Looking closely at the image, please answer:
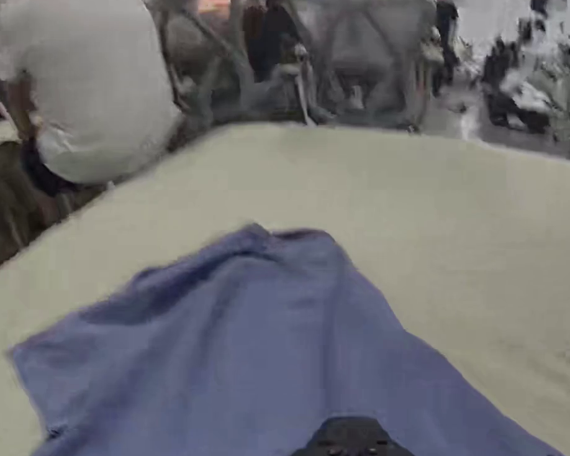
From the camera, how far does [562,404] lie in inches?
8.38

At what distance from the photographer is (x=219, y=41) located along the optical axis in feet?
4.105

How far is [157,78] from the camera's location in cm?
97.2

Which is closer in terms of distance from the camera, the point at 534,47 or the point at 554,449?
the point at 554,449

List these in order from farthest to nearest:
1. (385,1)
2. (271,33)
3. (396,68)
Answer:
1. (271,33)
2. (396,68)
3. (385,1)

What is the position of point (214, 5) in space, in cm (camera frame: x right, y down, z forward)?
(-28.7, -81.8, 114.5)

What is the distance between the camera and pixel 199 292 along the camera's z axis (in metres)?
0.363

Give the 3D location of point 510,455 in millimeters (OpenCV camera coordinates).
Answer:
(157, 162, 180)

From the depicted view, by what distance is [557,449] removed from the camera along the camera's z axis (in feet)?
0.583

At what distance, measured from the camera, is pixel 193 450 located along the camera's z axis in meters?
0.224

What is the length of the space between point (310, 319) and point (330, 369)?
71 mm

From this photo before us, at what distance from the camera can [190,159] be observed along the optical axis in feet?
2.940

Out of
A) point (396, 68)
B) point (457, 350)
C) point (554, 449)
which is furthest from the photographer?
point (396, 68)

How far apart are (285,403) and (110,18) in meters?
1.029

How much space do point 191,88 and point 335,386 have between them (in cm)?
136.8

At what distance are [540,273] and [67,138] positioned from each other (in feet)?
3.406

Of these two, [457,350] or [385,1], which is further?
[385,1]

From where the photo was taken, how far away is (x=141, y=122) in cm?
93.2

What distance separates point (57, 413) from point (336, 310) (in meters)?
0.292

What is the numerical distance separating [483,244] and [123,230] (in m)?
0.577

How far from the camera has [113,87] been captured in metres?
0.842

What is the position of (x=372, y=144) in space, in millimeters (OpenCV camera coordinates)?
(220, -220, 885)

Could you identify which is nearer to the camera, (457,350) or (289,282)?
(457,350)
